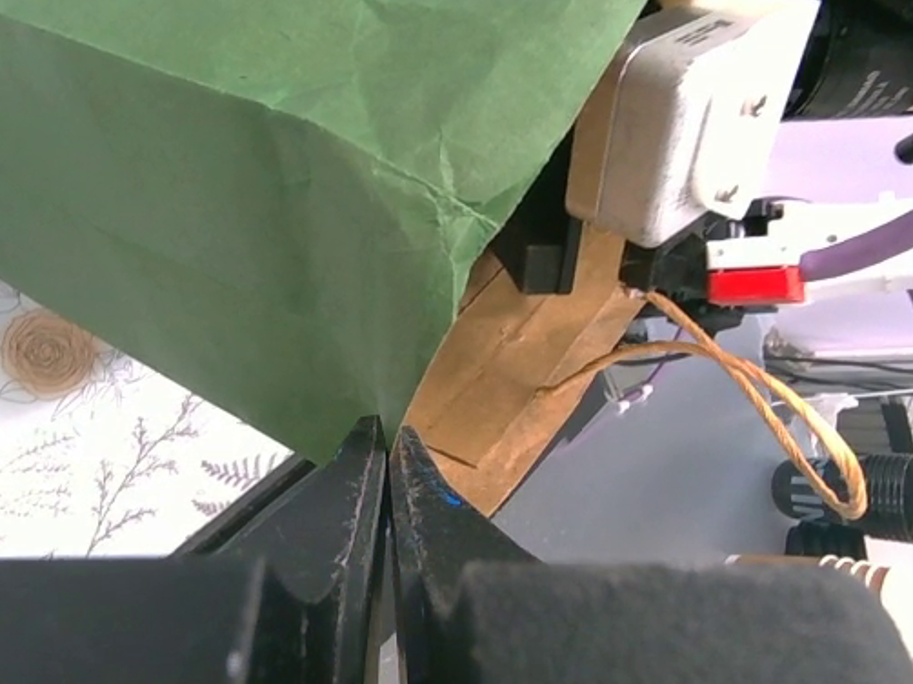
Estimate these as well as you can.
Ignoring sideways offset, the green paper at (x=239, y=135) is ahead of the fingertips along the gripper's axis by 24 mm.
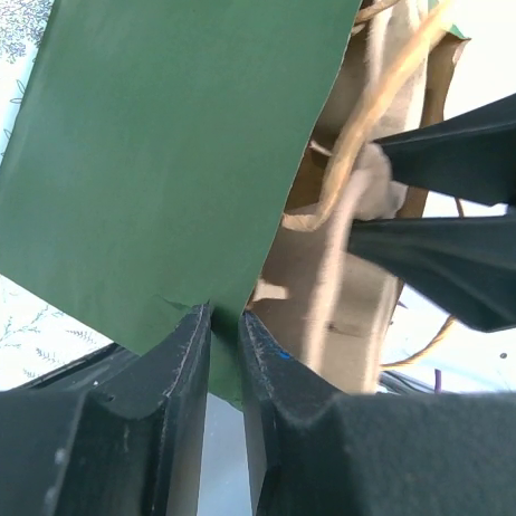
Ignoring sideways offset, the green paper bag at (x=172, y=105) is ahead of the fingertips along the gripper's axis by 94 mm.
